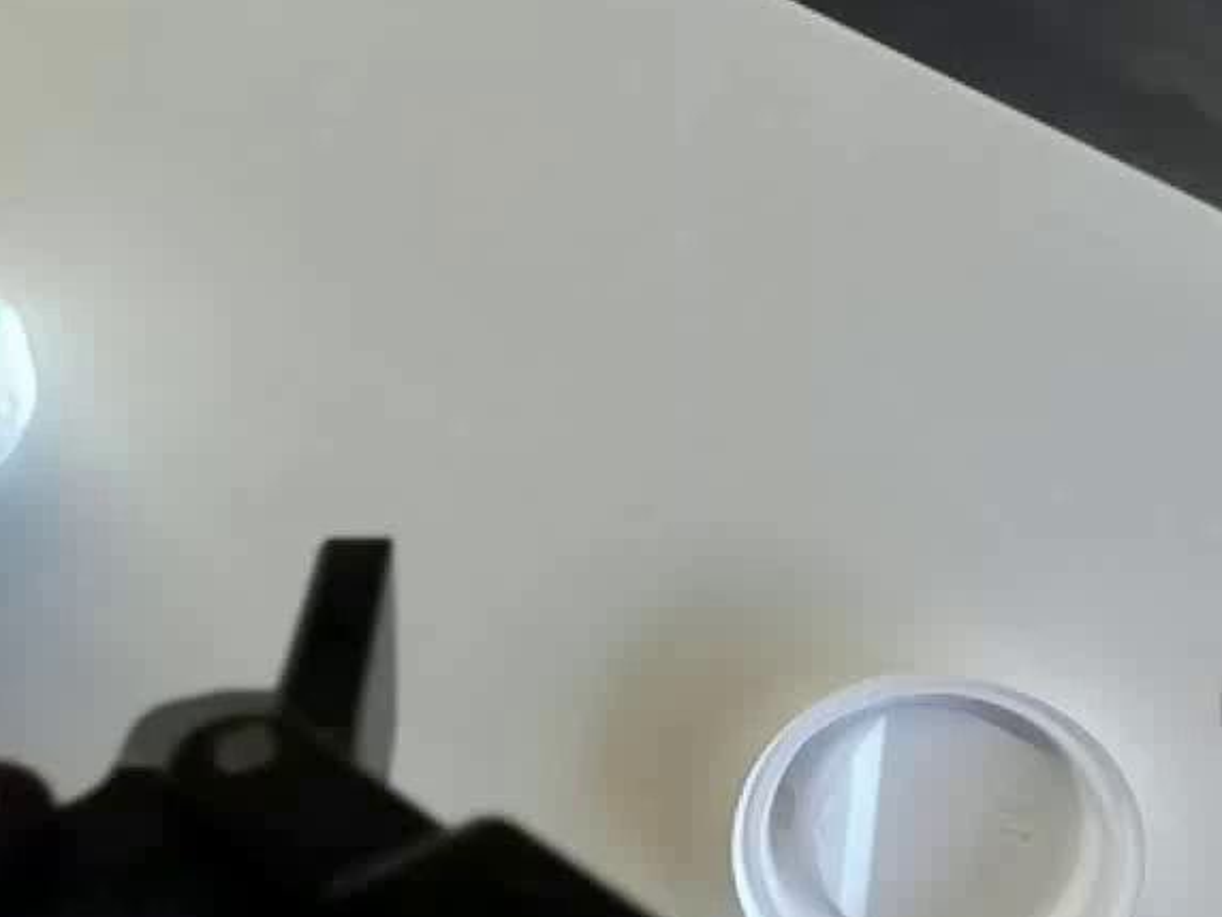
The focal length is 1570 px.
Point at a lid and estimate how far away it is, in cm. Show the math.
Position in the image: (936, 815)
Endpoints: (733, 812), (1139, 812)
Span in pixels = 1139 - 733 = 406 px
Physical span ≈ 9.6 cm
Depth = focal length · physical span / span in pixels = 1570 · 9.6 / 406 = 37.1 cm
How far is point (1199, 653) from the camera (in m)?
0.372
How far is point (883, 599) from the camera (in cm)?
38.0
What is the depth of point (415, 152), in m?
0.379
